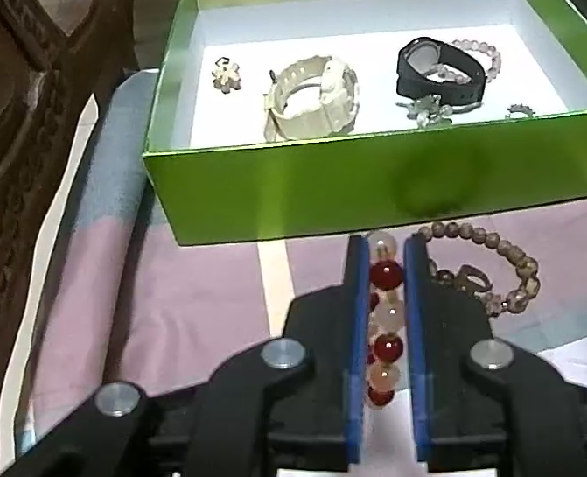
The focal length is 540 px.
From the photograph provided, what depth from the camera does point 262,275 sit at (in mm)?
290

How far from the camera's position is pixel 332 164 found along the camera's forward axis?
258 mm

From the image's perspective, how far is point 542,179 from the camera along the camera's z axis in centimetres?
27.9

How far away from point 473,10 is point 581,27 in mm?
120

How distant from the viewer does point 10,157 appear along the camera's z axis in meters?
0.217

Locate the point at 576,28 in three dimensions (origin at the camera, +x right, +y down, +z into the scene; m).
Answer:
(0.191, -0.138, 0.307)

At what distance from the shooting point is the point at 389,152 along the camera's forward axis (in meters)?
0.253

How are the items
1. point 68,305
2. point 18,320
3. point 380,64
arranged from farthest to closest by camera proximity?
point 380,64 > point 68,305 > point 18,320

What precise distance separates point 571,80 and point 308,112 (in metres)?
0.188

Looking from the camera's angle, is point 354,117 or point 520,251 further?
point 354,117

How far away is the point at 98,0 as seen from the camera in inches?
12.15

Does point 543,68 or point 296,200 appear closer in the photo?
point 296,200

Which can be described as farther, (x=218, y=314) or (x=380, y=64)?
(x=380, y=64)

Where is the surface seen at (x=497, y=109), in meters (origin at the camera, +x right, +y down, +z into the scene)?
(0.144, -0.088, 0.352)

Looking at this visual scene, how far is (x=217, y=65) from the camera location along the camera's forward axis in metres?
0.381

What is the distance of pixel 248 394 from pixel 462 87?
30.9cm

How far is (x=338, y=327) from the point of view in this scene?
0.311 feet

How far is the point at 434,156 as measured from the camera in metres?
0.257

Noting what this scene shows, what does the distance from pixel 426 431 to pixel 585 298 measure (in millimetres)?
231

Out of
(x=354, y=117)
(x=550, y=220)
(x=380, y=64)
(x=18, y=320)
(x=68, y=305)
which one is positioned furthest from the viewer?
(x=380, y=64)

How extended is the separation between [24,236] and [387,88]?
267mm

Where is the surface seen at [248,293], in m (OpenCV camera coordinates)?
(-0.024, 0.030, 0.284)

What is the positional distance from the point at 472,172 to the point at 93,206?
0.674 feet
